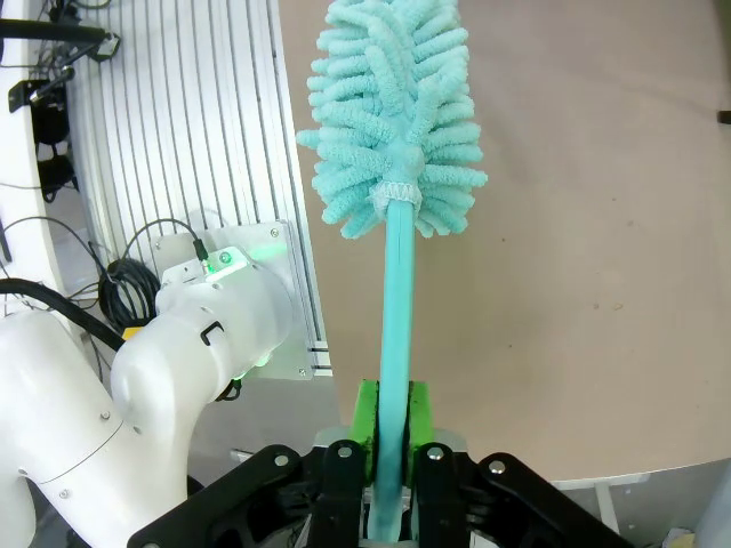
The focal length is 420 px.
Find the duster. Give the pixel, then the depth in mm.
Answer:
[394, 114], 144 mm

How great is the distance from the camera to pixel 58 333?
28.4 cm

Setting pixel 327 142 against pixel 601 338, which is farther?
pixel 601 338

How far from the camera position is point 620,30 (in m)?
0.235

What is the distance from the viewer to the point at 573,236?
312mm

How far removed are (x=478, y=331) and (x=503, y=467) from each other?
0.280 m

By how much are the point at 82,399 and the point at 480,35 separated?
42.9 centimetres

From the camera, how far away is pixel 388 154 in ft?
0.470

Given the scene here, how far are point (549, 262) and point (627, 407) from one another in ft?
0.583

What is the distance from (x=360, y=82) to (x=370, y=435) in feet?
0.408

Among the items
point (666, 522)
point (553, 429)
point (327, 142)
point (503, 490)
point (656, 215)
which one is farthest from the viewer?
point (666, 522)

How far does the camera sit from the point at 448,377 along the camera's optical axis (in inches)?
15.73

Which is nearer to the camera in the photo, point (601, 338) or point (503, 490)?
point (503, 490)

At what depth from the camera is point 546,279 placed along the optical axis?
33.3 cm

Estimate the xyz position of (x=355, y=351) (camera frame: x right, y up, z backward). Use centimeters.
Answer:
(-0.1, -6.7, -42.4)

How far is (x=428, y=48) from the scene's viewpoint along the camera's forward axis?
0.144m

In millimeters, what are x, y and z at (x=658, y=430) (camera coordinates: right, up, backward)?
(316, -152, -337)

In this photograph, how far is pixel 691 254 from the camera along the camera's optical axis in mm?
275
